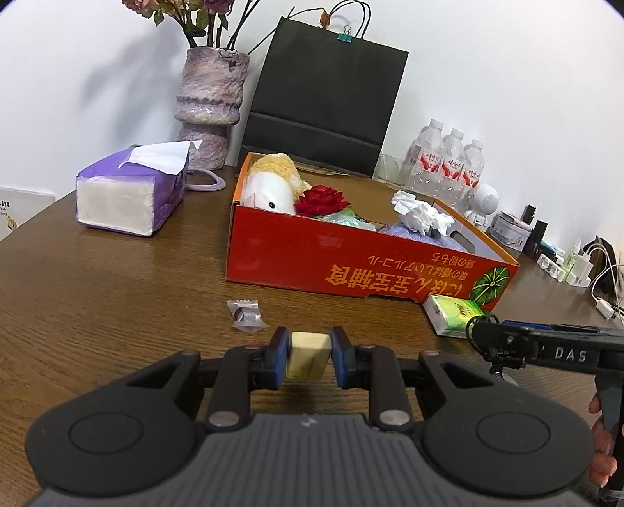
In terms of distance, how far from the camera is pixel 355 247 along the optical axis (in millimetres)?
239

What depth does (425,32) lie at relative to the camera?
0.47 meters

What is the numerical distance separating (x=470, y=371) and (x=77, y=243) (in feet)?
1.08

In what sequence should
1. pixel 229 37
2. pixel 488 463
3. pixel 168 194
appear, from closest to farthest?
pixel 488 463, pixel 168 194, pixel 229 37

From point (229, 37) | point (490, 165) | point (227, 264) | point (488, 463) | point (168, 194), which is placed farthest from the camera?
point (490, 165)

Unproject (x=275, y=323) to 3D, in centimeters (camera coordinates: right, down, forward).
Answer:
(-2.6, 4.6, 21.8)

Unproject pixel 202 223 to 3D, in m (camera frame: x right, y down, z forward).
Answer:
(-0.128, -0.046, 0.327)

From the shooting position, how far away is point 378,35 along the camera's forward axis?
0.48 m

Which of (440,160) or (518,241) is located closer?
(440,160)

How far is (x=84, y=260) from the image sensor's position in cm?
20.9

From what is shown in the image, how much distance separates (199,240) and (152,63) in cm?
52.8

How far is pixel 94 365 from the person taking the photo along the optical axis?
13.5 cm

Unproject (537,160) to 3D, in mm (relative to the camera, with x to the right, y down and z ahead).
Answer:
(677, -304, 633)

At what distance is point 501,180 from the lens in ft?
2.19

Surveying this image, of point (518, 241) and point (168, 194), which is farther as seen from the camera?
point (518, 241)

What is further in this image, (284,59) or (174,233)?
(284,59)

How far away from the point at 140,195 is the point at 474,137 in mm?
732

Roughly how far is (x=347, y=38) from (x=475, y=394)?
22.72 inches

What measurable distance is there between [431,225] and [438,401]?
11.30 inches

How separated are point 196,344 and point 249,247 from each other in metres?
0.09

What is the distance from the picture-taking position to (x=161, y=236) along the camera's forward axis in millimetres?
281

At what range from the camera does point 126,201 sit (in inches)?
9.62

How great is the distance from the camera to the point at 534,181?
0.67 m
